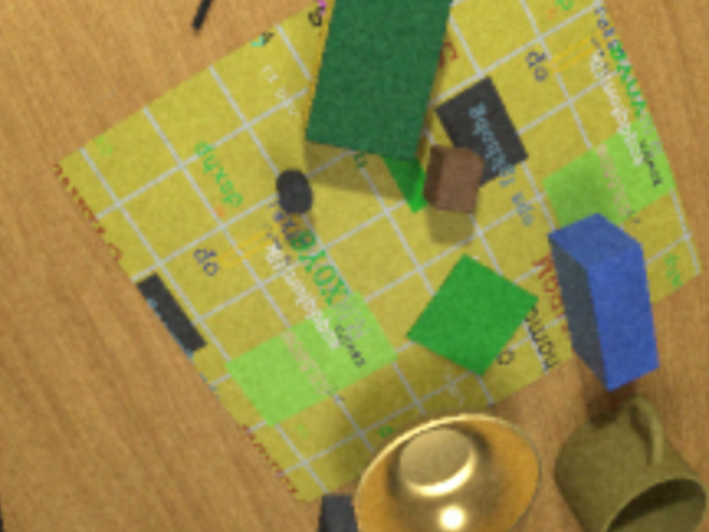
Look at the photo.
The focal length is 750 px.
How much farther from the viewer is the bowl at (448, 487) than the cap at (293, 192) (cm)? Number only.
13
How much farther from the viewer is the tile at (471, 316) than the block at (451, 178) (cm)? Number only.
7
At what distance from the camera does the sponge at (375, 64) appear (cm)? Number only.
38
